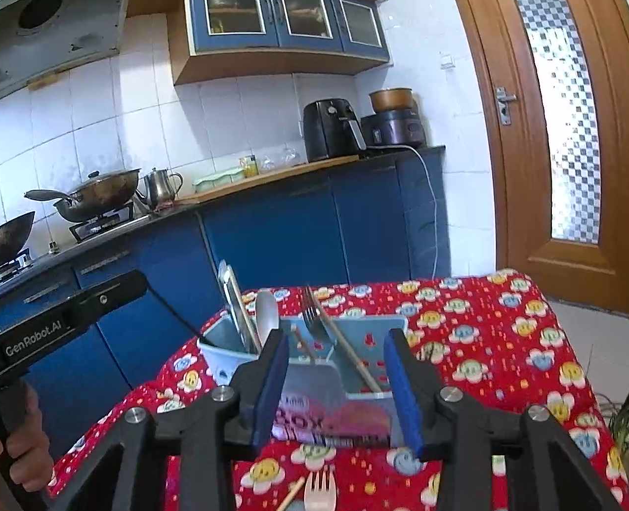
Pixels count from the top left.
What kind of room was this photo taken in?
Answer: It was taken in a kitchen.
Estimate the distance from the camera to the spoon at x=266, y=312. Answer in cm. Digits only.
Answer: 28.6
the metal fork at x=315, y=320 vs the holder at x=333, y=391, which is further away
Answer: metal fork
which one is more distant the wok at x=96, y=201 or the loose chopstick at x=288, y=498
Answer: wok
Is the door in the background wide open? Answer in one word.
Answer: No
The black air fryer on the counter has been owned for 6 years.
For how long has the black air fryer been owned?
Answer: The black air fryer has been owned for 6 years.
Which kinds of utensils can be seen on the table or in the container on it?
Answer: Forks and spoons
